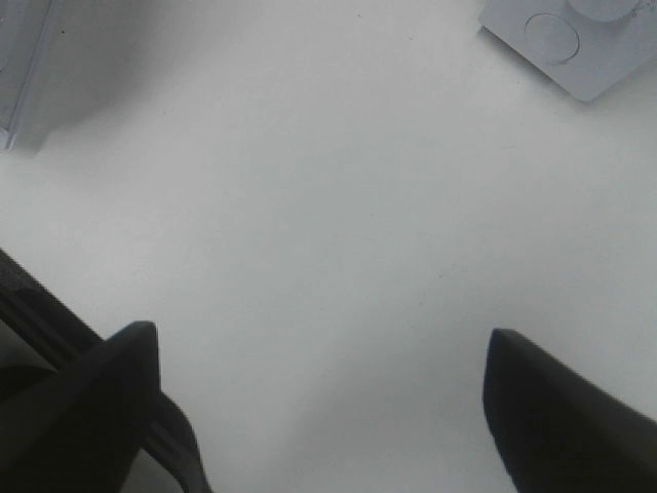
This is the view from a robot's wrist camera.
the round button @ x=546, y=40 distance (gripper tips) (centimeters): 28.3
